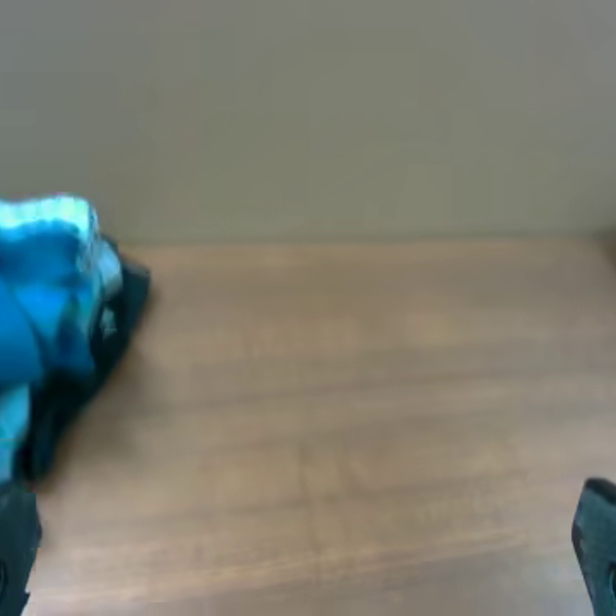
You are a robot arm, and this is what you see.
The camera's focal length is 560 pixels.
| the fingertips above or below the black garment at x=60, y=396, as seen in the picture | Below |
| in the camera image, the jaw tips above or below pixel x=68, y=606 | Above |
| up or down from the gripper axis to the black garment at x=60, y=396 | Down |
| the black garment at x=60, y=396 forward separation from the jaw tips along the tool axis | 25.3 cm |
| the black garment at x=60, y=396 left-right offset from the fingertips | Left: 17.6 cm |
